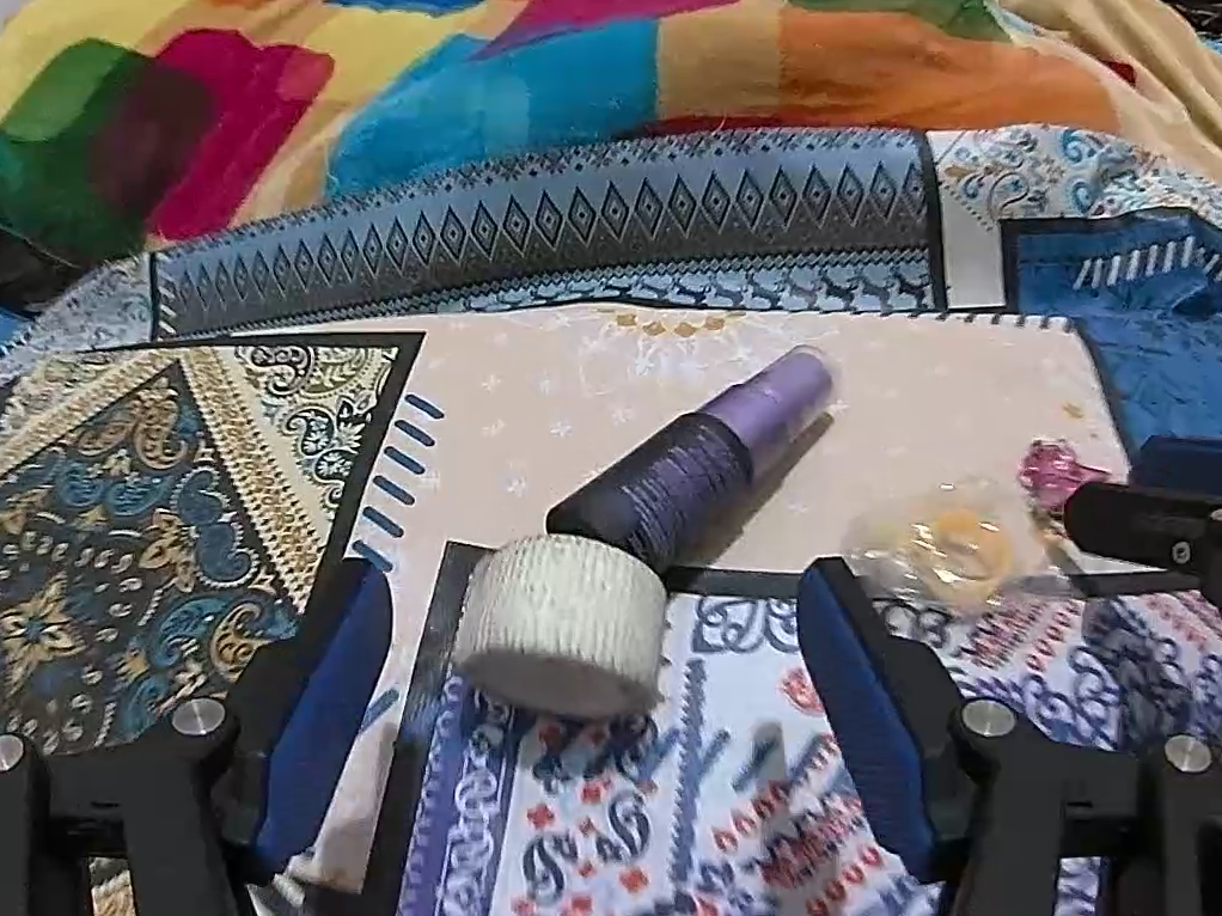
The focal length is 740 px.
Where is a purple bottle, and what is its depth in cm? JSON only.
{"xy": [702, 469], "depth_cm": 15.2}
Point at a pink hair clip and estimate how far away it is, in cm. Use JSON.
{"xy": [1055, 469], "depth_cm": 17.5}
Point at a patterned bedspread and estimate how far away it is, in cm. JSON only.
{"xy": [642, 869], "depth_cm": 11.5}
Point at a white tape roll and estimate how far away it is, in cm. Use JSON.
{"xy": [564, 624], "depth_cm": 11.7}
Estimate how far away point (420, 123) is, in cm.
32.2
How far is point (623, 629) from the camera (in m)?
0.120
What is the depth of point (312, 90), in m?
0.385
